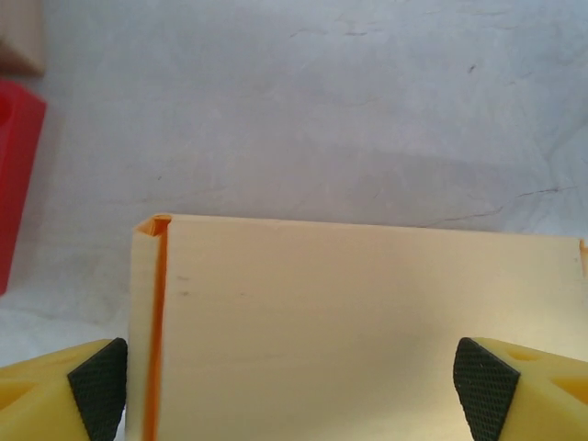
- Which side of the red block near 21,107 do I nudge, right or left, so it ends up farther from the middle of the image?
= right
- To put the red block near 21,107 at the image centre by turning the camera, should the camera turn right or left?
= left
